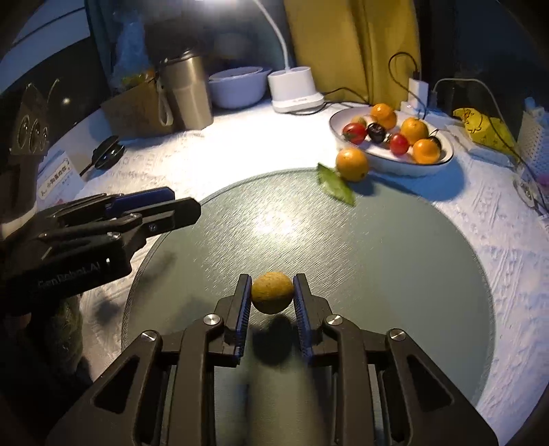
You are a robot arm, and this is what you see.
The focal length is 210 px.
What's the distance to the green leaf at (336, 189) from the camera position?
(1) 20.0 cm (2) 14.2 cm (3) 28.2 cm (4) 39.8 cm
1
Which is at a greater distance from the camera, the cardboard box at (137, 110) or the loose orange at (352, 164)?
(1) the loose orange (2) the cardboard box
2
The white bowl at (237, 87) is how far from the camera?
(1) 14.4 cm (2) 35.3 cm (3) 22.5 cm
2
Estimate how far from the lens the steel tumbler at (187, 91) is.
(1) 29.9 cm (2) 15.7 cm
1
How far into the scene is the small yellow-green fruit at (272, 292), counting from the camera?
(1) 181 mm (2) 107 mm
2
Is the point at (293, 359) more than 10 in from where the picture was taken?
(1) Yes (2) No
2
